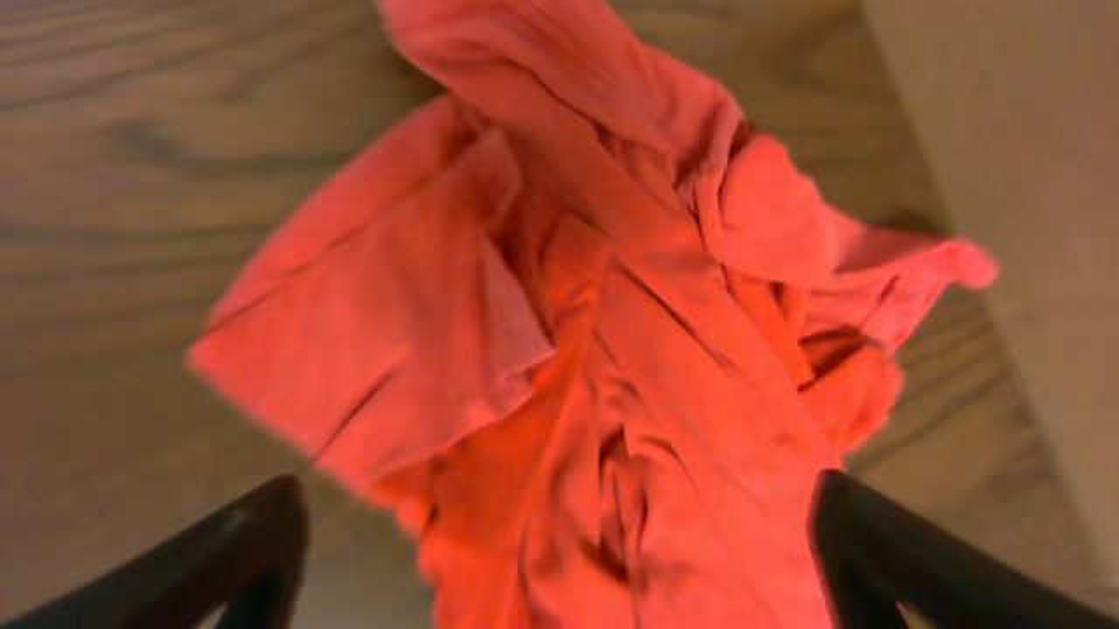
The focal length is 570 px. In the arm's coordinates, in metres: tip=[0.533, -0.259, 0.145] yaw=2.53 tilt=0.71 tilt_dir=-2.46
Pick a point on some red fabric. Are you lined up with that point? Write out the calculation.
Red fabric: pixel (565, 324)
Going straight down, the gripper lands at: (480, 484)
Gap right in the image ≈ 0.032 m
Gap up in the image ≈ 0.063 m
Image right, in the arm's axes = (cos(yaw), sin(yaw)) = (cos(2.53), sin(2.53)) = (-0.819, 0.574)
Image up, in the arm's axes = (-sin(yaw), cos(yaw)) = (-0.574, -0.819)
Move = gap right × image right + gap up × image up = 0.032 × (-0.819, 0.574) + 0.063 × (-0.574, -0.819) = (-0.062, -0.033) m
New position = tip + move = (0.533, -0.259) + (-0.062, -0.033) = (0.471, -0.292) m
Length of the move = √((-0.062)² + (-0.033)²) = 0.070 m
Lined up (within 0.02 m)? 0.070 ≥ 0.02, so no
